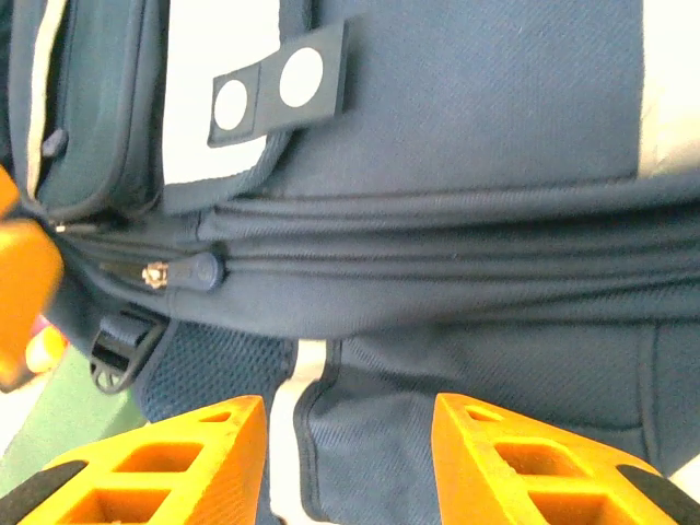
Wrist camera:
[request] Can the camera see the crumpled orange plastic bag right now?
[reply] No
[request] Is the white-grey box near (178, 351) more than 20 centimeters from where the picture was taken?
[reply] Not in the image
